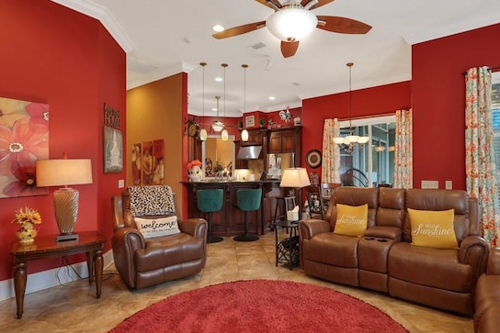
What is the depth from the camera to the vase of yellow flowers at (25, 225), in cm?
268.9
